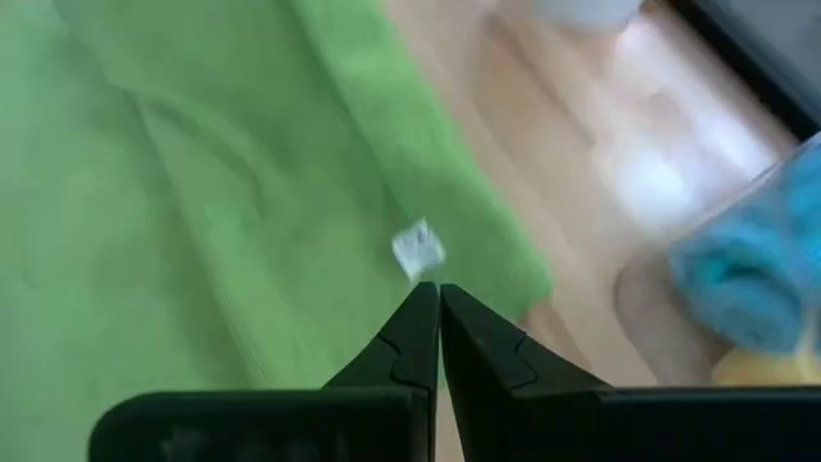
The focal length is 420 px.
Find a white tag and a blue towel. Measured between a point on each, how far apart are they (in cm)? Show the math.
White tag: pixel (417, 244), depth ≈ 21.2 cm
Blue towel: pixel (745, 267), depth ≈ 17.2 cm
Gap in the image plane ≈ 13.7 cm
Depth gap = 21.2 - 17.2 = 4.0 cm
Straight-line distance = sqrt(gap in the image plane^2 + depth gap^2) = sqrt(13.7^2 + 4.0^2) = 14.3 cm
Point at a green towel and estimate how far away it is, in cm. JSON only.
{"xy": [232, 145], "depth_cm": 22.5}
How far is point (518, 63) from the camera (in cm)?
27.4
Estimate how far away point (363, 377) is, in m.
0.060
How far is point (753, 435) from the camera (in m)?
0.035
